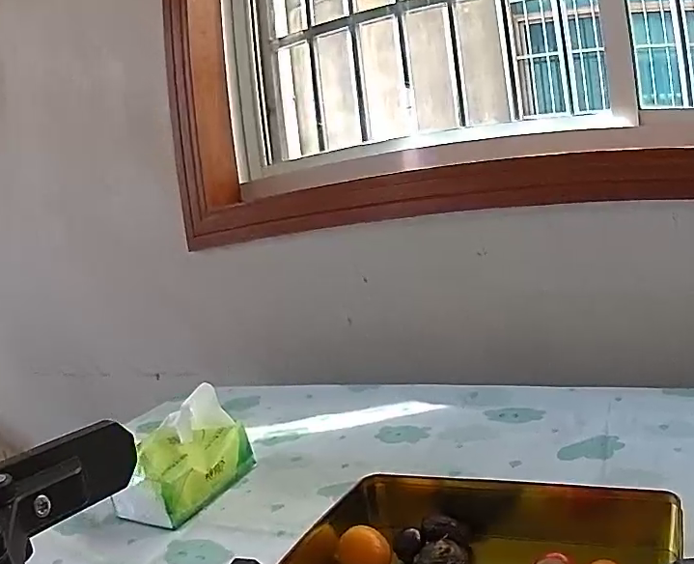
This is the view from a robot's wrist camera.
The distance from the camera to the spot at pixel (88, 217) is 127.2 cm.
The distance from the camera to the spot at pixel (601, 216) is 72.1 cm.
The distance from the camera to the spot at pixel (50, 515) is 12.0 cm.
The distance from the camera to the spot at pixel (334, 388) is 81.4 cm.
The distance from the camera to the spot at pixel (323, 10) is 114.3 cm.
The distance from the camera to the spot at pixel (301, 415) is 73.3 cm.
